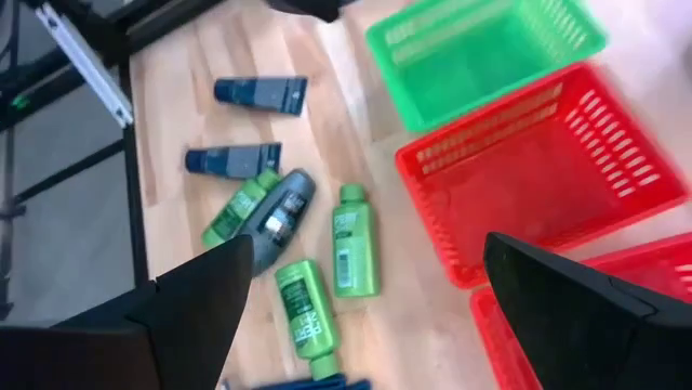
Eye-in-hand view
Are my fingertips within 100 millimetres of the green slotted plastic basket @ [488, 49]?
A) No
B) Yes
Answer: A
